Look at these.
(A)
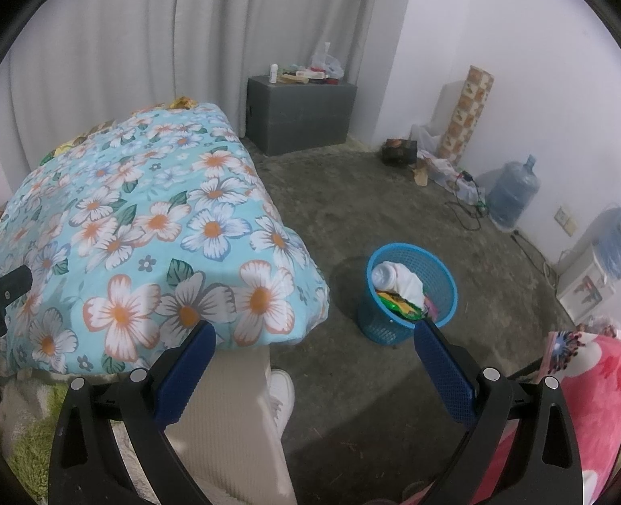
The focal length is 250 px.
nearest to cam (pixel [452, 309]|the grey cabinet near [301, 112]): pixel [452, 309]
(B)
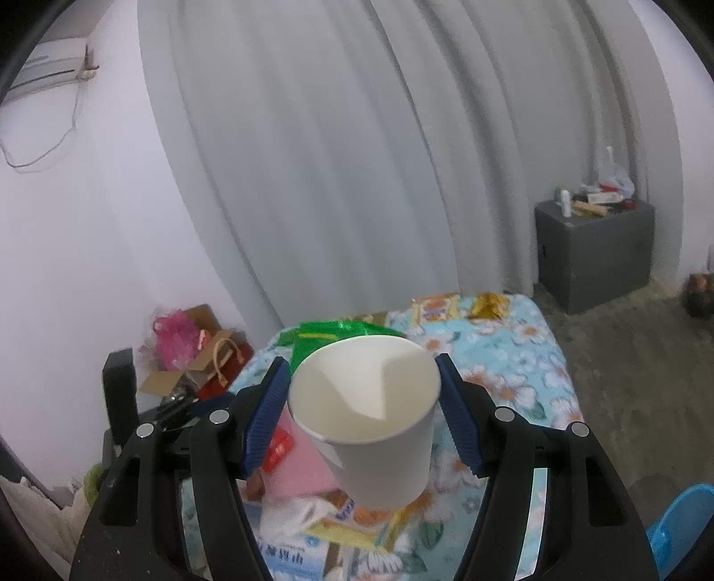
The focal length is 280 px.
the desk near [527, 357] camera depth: 12.7 inches
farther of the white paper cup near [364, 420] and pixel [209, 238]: pixel [209, 238]
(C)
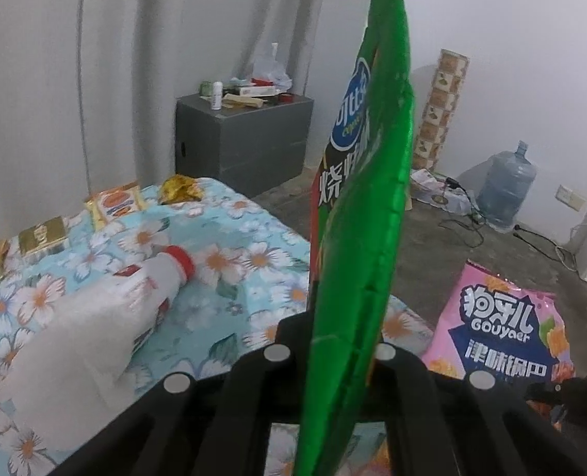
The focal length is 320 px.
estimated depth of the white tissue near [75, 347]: 7.0 inches
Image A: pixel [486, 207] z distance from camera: 48.2 inches
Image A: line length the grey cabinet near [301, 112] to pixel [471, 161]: 45.5 inches
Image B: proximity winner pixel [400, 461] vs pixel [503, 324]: pixel [400, 461]
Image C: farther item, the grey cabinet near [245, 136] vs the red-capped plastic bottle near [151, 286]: the grey cabinet
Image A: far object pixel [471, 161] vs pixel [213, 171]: pixel [471, 161]
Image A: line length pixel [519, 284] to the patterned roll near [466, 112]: 41.5 inches
